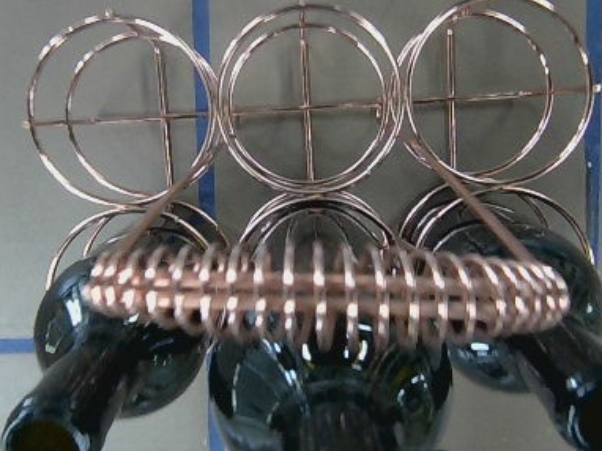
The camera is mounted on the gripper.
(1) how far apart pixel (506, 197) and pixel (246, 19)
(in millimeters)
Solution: It's about 191 mm.
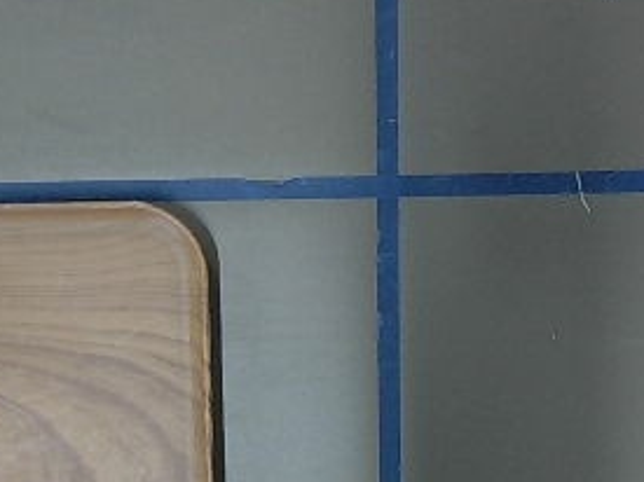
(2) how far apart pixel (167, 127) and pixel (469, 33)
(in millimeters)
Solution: It's about 141 mm.
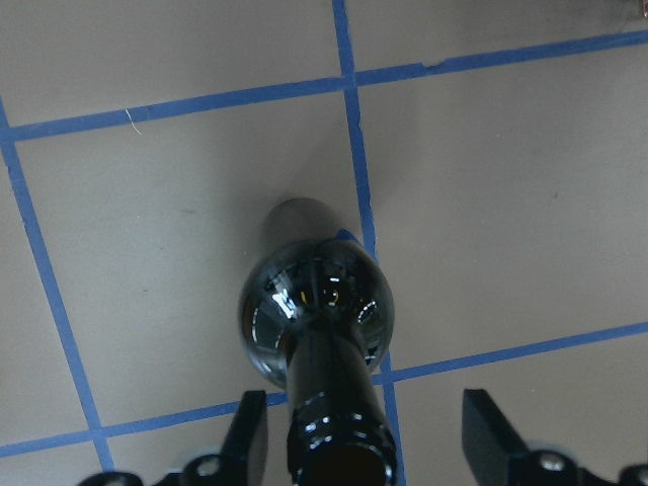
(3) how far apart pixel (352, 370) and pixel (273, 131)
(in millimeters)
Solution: It's about 227 mm.
